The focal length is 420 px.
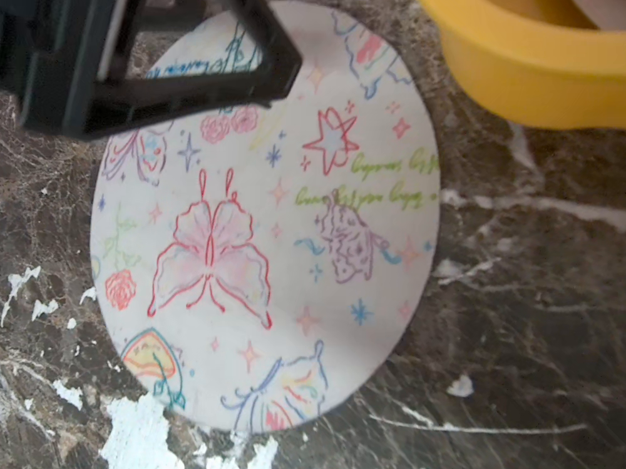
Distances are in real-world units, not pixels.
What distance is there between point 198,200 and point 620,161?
159 millimetres

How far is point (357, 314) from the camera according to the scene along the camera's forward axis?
17.1 centimetres

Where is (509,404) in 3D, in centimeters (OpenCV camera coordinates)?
(6.5, 5.4, 15.3)

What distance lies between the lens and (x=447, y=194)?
0.557 ft

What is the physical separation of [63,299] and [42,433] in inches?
2.73

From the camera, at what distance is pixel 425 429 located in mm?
158

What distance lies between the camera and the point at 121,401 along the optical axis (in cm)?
19.3

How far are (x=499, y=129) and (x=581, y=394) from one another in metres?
0.088

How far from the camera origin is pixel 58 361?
0.207 metres

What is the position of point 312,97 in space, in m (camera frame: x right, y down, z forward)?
(-0.002, -0.055, 0.191)

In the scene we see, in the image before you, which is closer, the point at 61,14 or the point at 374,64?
the point at 61,14

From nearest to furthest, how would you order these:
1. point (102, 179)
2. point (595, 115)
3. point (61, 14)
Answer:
point (61, 14) < point (595, 115) < point (102, 179)

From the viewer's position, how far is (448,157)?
0.172 meters

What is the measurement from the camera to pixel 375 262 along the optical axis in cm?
17.2

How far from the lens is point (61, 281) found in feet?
0.703

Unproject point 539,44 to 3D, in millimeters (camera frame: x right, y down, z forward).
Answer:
(44, -35, 97)

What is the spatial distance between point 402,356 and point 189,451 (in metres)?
0.102

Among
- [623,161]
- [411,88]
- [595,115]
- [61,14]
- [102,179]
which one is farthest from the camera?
[102,179]

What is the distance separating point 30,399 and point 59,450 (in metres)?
0.034

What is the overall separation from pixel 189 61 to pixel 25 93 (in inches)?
4.78

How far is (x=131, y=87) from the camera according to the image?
11.4 centimetres

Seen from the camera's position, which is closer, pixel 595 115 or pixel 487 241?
pixel 595 115

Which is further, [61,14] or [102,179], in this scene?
[102,179]
